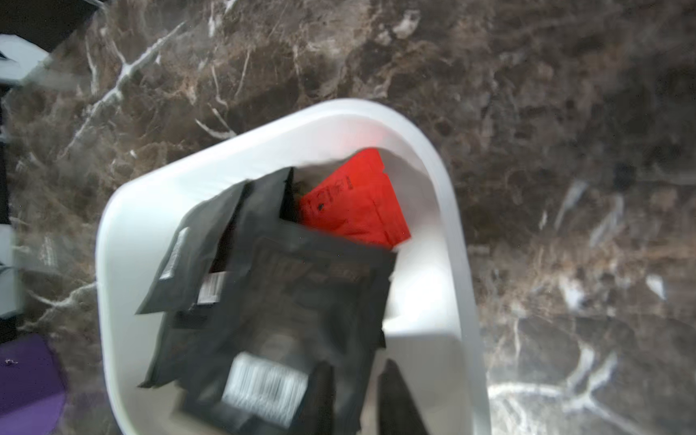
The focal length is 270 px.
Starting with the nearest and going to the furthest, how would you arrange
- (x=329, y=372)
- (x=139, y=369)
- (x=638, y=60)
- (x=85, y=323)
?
(x=329, y=372)
(x=638, y=60)
(x=139, y=369)
(x=85, y=323)

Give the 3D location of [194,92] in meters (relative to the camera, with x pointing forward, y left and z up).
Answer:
(0.246, 0.138, 0.105)

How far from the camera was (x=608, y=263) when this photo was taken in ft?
0.407

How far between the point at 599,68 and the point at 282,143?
0.153m

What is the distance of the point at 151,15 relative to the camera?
0.271 m

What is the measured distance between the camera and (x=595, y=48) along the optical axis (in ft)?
0.407

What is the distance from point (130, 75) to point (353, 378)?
1.153ft

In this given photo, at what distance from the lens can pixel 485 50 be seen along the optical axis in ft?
0.473

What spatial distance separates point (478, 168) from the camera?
0.147m

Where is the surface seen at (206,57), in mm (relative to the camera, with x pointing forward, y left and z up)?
(238, 123, 130)

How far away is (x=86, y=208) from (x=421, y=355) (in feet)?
1.351

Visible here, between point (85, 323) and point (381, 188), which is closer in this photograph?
point (381, 188)

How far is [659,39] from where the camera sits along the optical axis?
115 mm

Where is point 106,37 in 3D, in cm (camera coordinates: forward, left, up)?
(30.8, 27.0, 18.8)

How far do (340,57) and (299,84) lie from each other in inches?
1.39

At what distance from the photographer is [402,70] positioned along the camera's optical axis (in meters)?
0.164

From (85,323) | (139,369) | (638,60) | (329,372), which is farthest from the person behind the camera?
(85,323)

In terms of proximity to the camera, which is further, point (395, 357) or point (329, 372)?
point (395, 357)

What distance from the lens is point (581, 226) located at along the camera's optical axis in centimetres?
12.8

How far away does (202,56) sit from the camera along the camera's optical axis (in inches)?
9.46

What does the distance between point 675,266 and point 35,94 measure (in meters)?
0.676

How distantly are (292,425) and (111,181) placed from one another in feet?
1.184

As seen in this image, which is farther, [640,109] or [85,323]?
[85,323]
